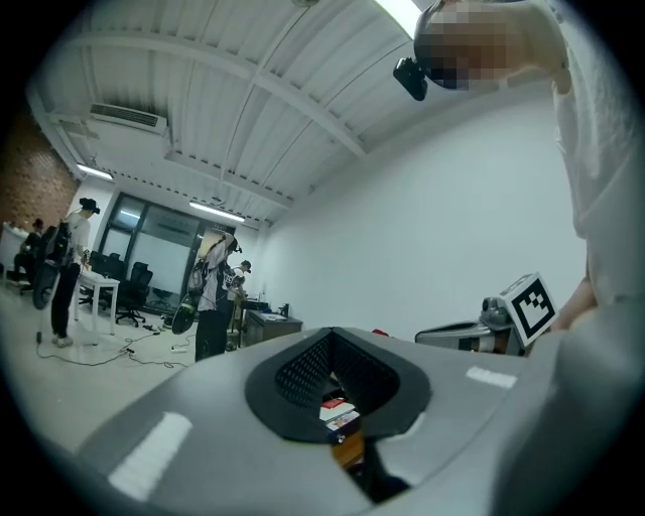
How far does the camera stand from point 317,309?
1.563 m

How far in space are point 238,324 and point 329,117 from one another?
3.386 metres

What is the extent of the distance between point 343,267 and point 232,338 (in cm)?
220.8

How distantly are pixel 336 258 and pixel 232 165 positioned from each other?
220.4 cm

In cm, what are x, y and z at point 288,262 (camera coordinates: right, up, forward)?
(-55.7, -9.0, 228.8)

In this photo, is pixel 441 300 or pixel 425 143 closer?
pixel 441 300

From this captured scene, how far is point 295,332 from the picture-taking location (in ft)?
5.369

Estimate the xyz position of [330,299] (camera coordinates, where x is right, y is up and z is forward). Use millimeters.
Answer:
(49, -430, 1475)

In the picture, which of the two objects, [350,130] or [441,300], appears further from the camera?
[350,130]

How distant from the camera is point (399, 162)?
48.23 inches

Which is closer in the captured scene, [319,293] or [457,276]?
[457,276]

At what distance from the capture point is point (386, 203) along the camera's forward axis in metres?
1.255

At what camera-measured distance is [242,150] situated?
173.3 cm

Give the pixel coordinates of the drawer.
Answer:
(338, 408)

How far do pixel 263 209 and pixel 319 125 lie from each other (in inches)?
88.97

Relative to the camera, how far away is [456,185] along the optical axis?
81.9 centimetres

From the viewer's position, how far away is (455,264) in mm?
767

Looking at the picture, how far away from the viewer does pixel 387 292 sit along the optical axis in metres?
1.065
